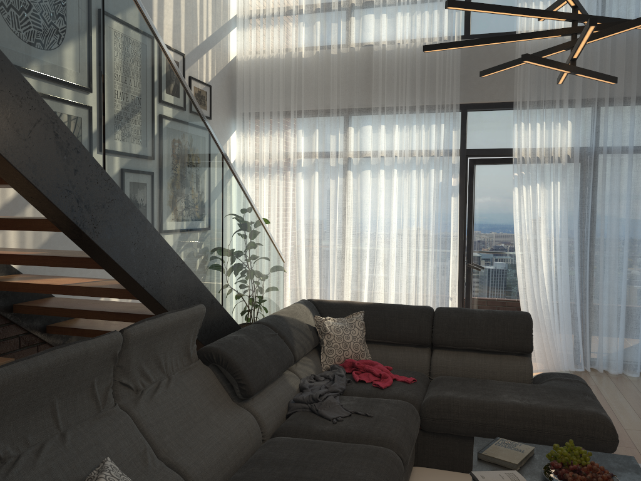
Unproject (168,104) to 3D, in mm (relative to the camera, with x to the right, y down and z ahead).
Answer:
(-729, -654, 2668)

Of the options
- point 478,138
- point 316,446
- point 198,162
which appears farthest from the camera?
point 478,138

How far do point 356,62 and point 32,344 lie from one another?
382 cm

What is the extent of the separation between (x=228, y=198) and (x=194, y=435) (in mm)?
1487

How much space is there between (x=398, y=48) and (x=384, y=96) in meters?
0.49

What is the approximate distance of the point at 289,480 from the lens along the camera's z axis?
2.13 metres

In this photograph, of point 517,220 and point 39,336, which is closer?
point 39,336

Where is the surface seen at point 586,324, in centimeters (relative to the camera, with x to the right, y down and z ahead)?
(238, 76, 498)

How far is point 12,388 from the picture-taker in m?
1.59

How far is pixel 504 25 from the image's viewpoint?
5365 millimetres

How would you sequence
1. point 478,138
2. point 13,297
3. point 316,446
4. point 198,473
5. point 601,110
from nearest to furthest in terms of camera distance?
1. point 198,473
2. point 316,446
3. point 13,297
4. point 601,110
5. point 478,138

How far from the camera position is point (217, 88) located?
221 inches

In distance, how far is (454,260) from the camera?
17.4 feet

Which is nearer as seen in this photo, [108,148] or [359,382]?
[108,148]

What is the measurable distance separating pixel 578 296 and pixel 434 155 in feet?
6.10

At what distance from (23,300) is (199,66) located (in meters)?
2.87

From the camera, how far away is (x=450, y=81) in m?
5.23

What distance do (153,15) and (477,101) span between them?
3033mm

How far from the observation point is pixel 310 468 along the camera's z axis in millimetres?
2220

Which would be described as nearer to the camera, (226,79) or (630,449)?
(630,449)

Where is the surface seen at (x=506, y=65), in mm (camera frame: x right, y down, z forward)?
(834, -783, 2485)

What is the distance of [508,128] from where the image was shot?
5.40 m

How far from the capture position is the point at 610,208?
496 cm
